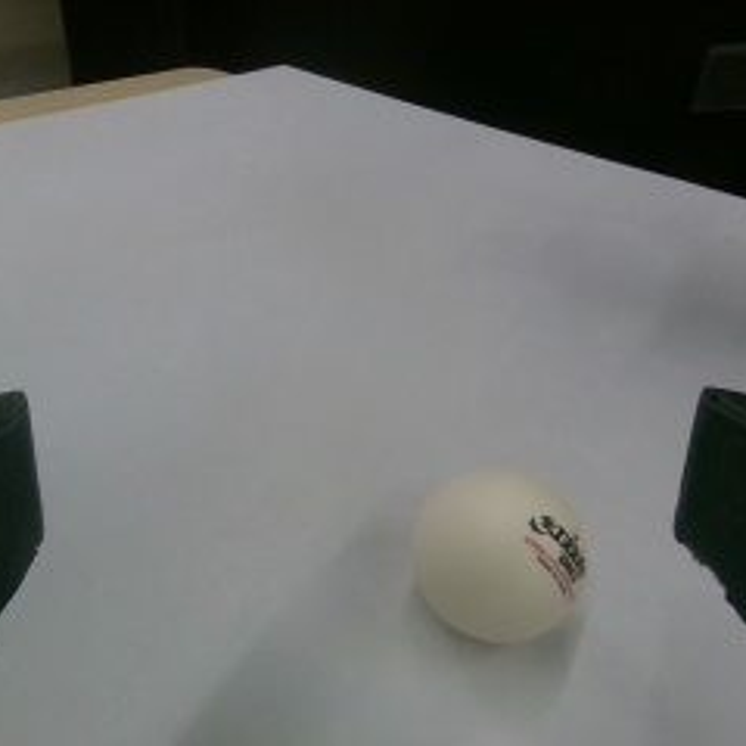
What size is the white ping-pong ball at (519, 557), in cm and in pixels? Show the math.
Real size ≈ 3.6 cm
Opposite edges: (414, 557), (582, 557)
Size in the image = 582 - 414 = 168 px
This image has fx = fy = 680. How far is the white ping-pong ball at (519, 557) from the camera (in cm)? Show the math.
Distance from the camera = focal length * real size / size in the image = 680 * 3.6 / 168 = 14.6 cm
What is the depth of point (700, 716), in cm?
15.7
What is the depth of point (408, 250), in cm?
33.3
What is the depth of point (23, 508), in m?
0.082
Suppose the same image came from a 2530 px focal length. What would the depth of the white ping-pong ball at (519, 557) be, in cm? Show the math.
Distance from the camera = focal length * real size / size in the image = 2530 * 3.6 / 168 = 54.2 cm
